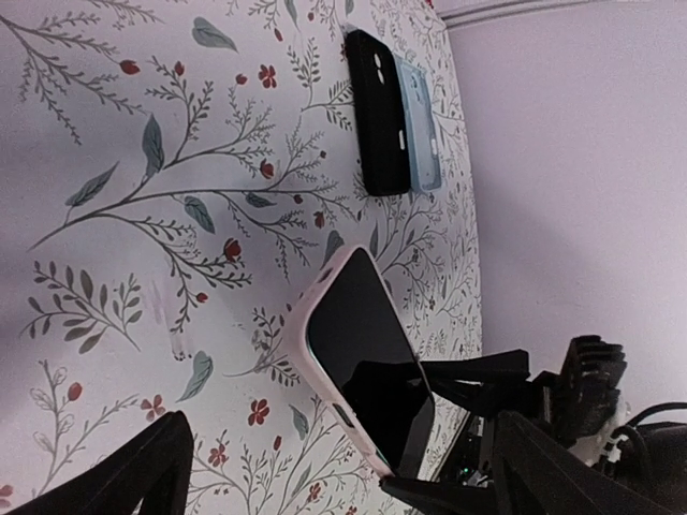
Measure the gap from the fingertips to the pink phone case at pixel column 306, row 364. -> 5.1 centimetres
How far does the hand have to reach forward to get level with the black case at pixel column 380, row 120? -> 27.1 centimetres
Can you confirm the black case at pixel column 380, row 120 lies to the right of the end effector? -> Yes
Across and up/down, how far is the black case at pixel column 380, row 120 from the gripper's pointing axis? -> Right: 3.5 centimetres and up: 5.9 centimetres
